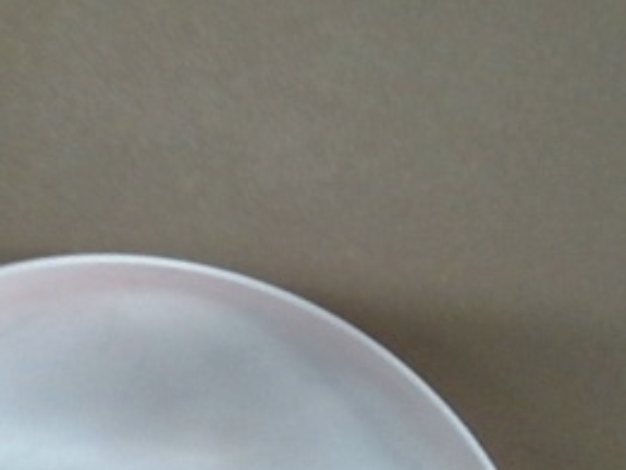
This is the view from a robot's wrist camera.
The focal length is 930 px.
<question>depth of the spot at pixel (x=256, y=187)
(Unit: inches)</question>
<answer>~8.1 inches</answer>
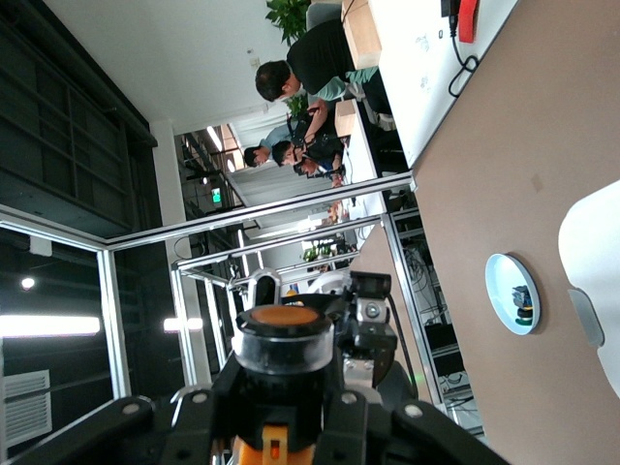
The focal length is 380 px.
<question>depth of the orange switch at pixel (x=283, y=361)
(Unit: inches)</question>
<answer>~5.2 inches</answer>
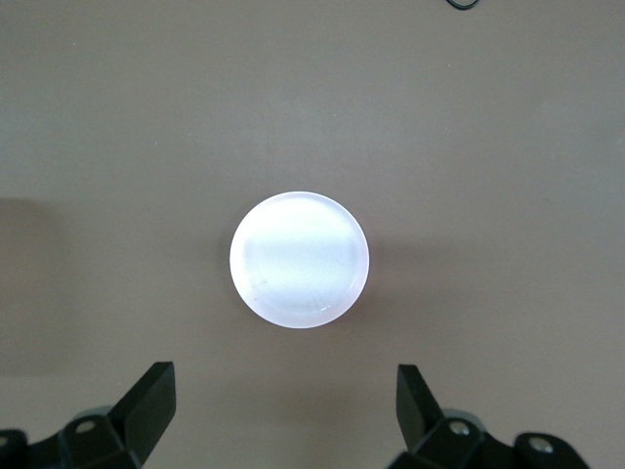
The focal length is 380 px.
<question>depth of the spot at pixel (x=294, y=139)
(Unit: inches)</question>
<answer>~19.7 inches</answer>
